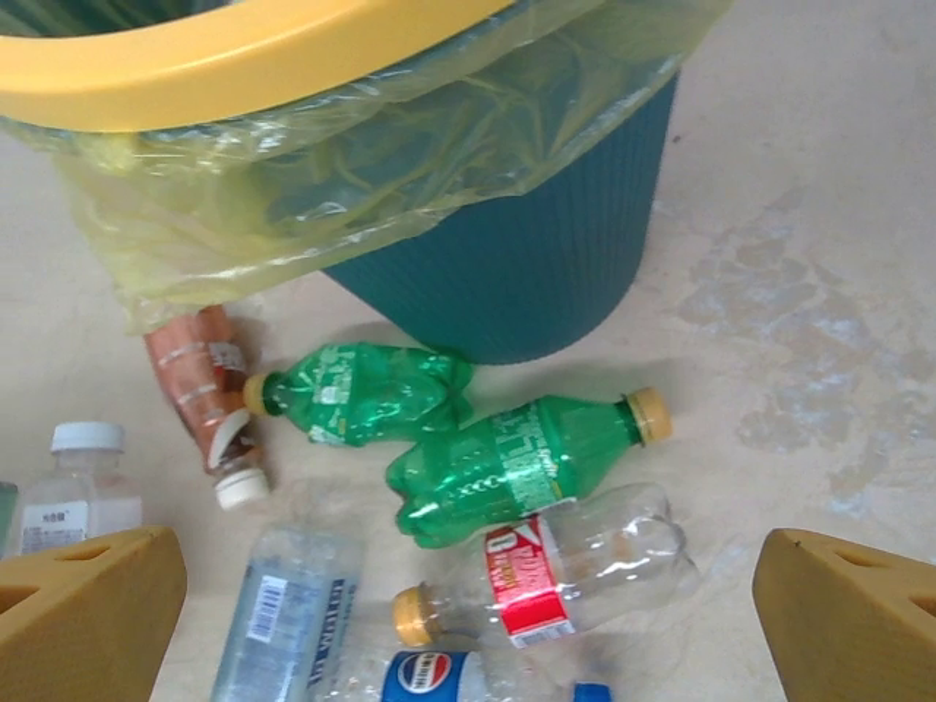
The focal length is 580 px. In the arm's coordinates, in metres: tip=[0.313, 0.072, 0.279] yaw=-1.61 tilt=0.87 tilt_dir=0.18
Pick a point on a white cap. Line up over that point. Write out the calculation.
White cap: at (76, 435)
Going straight down, the gripper lands at: (579, 568)
Error right in the image ≈ -0.310 m
Error up in the image ≈ 0.079 m
Image right, in the arm's axes = (cos(yaw), sin(yaw)) = (cos(-1.61), sin(-1.61)) = (-0.039, -0.999)
Image up, in the arm's axes = (-sin(yaw), cos(yaw)) = (0.999, -0.039)
Move = error right · image right + error up · image up = -0.310 · (-0.039, -0.999) + 0.079 · (0.999, -0.039) = (0.091, 0.307) m
Target = tip + move = (0.313, 0.072) + (0.091, 0.307) = (0.404, 0.379) m
Length of the move = √(0.091² + 0.307²) = 0.320 m
Lined up before moving (within 0.02 m)? 0.320 ≥ 0.02, so no
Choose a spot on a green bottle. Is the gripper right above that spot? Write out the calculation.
Green bottle: at (537, 454)
Going straight down, the gripper lands at: (579, 568)
Error right in the image ≈ -0.017 m
Error up in the image ≈ 0.056 m
Image right, in the arm's axes = (cos(yaw), sin(yaw)) = (cos(-1.61), sin(-1.61)) = (-0.039, -0.999)
Image up, in the arm's axes = (-sin(yaw), cos(yaw)) = (0.999, -0.039)
Move = error right · image right + error up · image up = -0.017 · (-0.039, -0.999) + 0.056 · (0.999, -0.039) = (0.057, 0.015) m
Target = tip + move = (0.313, 0.072) + (0.057, 0.015) = (0.370, 0.087) m
Length of the move = √(0.057² + 0.015²) = 0.059 m
Lined up (within 0.02 m)? 0.059 ≥ 0.02, so no
